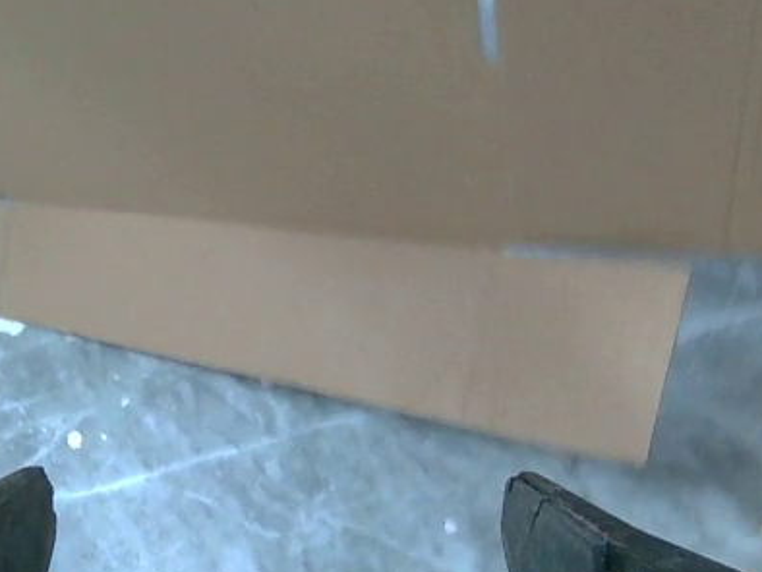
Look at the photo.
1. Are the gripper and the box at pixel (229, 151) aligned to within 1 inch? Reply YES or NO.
NO
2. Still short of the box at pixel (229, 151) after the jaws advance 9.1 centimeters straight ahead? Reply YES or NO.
YES
